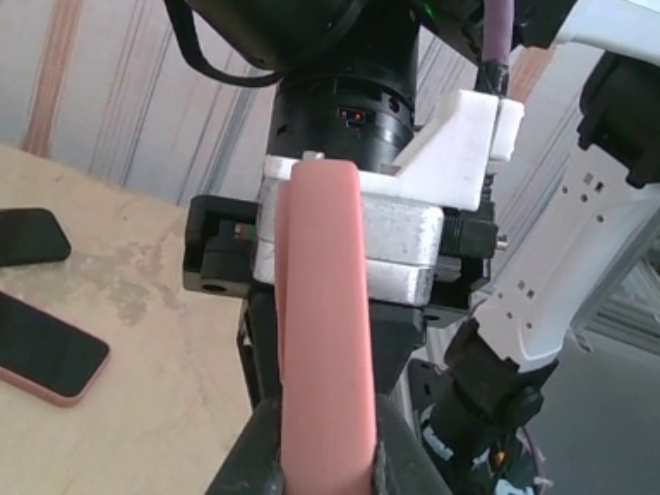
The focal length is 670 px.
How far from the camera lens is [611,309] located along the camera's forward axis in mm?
1072

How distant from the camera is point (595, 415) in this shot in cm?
81.9

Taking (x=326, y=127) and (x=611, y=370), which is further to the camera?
(x=611, y=370)

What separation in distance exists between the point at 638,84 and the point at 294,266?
420 mm

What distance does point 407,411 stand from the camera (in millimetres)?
692

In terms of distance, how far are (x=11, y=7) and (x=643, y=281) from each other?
3.600 feet

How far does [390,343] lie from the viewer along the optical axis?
211 millimetres

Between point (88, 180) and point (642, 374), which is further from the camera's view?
point (642, 374)

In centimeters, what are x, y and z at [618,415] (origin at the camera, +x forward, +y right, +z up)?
(83.9, 35.1, -20.4)

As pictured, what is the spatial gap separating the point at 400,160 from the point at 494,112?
25 mm

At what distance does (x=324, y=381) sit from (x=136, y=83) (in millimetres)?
774

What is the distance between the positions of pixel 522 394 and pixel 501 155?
0.480m

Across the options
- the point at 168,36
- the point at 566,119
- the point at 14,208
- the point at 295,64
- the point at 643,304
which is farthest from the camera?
the point at 643,304

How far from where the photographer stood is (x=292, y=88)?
24.8 cm

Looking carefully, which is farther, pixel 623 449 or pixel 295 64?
pixel 623 449

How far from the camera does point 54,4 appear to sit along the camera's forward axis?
0.734 metres

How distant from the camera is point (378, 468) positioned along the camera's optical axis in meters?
0.077

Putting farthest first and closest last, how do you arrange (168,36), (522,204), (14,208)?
(522,204) > (168,36) > (14,208)

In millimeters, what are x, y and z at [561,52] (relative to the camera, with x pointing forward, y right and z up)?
(780, 273, 231)

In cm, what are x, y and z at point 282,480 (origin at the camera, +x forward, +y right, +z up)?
(7.7, -0.5, -2.6)

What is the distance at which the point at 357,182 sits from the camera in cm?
9.9

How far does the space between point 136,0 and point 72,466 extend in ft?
1.653

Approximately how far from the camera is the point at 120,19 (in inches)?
29.36
